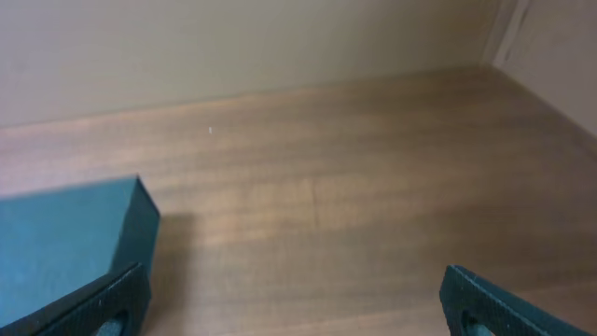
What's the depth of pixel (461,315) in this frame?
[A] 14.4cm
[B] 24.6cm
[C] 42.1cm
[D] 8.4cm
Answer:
D
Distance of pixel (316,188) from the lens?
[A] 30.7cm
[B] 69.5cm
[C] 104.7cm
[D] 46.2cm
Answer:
D
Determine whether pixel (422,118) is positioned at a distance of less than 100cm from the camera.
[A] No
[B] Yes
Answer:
B
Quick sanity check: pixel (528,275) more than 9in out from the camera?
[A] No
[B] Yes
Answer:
B
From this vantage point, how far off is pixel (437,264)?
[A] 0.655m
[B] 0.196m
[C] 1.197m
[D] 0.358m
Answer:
D
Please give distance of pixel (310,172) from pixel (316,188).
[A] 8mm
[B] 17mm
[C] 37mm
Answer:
C
